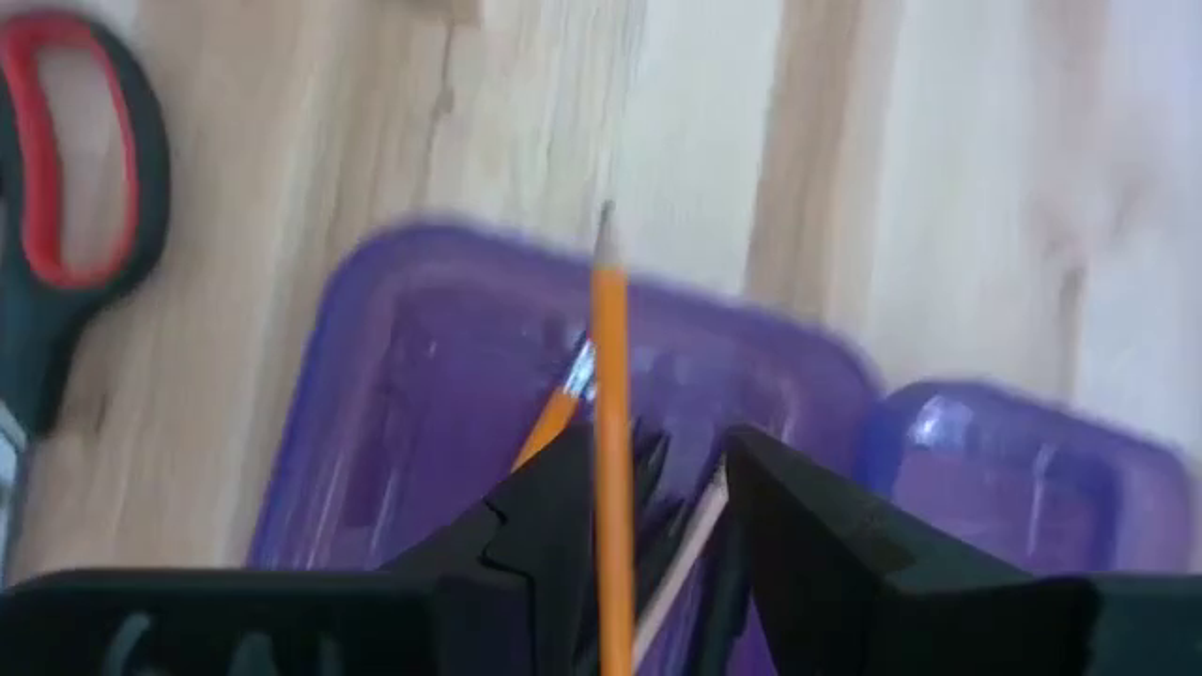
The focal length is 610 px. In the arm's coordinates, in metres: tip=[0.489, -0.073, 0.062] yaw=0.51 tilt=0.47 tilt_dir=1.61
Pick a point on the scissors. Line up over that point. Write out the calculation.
Scissors: at (51, 293)
Where the gripper would land: (585, 419)
Gap right in the picture ≈ -0.129 m
Gap up in the picture ≈ 0.031 m
Picture right, in the arm's axes = (cos(yaw), sin(yaw)) = (cos(0.51), sin(0.51)) = (0.873, 0.488)
Picture up, in the arm's axes = (-sin(yaw), cos(yaw)) = (-0.488, 0.873)
Move = gap right × picture right + gap up × picture up = -0.129 × (0.873, 0.488) + 0.031 × (-0.488, 0.873) = (-0.128, -0.036) m
Goal = tip + move = (0.489, -0.073) + (-0.128, -0.036) = (0.361, -0.109) m
Length of the move = √((-0.128)² + (-0.036)²) = 0.133 m
Lined up already (within 0.02 m)? 0.133 ≥ 0.02, so no
